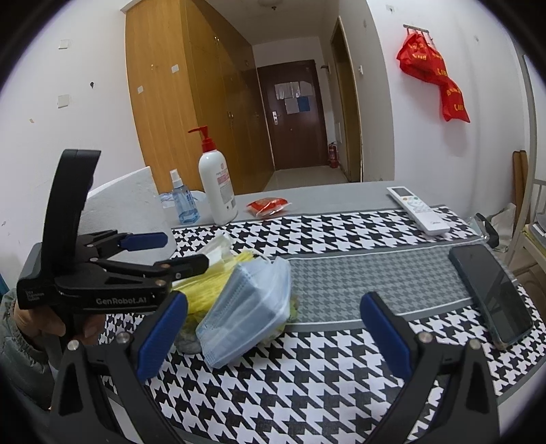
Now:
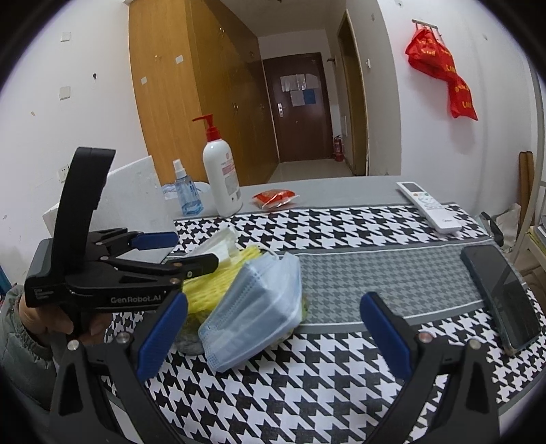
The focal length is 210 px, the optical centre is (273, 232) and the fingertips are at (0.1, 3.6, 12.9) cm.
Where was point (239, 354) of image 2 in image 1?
[233, 349]
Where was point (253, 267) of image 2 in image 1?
[244, 268]
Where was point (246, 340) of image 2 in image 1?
[240, 335]
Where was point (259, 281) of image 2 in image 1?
[250, 281]
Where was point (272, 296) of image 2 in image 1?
[262, 294]
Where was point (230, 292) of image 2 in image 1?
[224, 292]
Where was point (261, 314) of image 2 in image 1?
[252, 310]
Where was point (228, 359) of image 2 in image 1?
[224, 355]
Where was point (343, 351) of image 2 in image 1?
[332, 348]
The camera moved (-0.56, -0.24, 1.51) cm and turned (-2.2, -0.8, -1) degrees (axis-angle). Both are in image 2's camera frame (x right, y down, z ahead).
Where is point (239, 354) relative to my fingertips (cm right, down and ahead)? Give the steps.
In image 1: (233, 349)
Lens distortion: large, but it mostly cancels out here
With the camera's turn undone = (233, 349) rotated by (2.2, 0.8, 1) degrees = (235, 338)
Parallax in y = 338 - 354 = -16 px
Pixels from centre = 338 - 232 = 106 px
Depth = (focal length * move down - pixels from centre * move ahead) / parallax = (210 * (-0.24) - 106 * 1.51) / (-16) = (-50.4 - 160.06) / (-16) = -210.46 / (-16) = 13.2 cm
Right of the camera ≈ -2.5 cm
Down from the camera ≈ 8.9 cm
From the fingertips = (right, down, depth) - fingertips = (-2.5, 8.9, 13.2) - (0.1, 3.6, 12.9) = (-2.6, 5.3, 0.3) cm
Between the fingers? no
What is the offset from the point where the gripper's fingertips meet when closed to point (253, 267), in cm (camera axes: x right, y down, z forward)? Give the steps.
In image 1: (244, 268)
Lens distortion: small
With the camera's turn undone = (244, 268) rotated by (2.2, 0.8, 1) degrees = (247, 259)
Parallax in y = 259 - 267 = -8 px, too small to triangulate
Estimated depth ≈ 12.5 cm
Right of the camera = (x - centre x) * depth / focal length = (253 - 273) * 12.5 / 210 = -1.2 cm
Down from the camera = (y - centre y) * depth / focal length = (267 - 232) * 12.5 / 210 = 2.1 cm
From the fingertips = (right, down, depth) - fingertips = (-1.2, 2.1, 12.5) - (0.1, 3.6, 12.9) = (-1.3, -1.5, -0.4) cm
Between the fingers? maybe
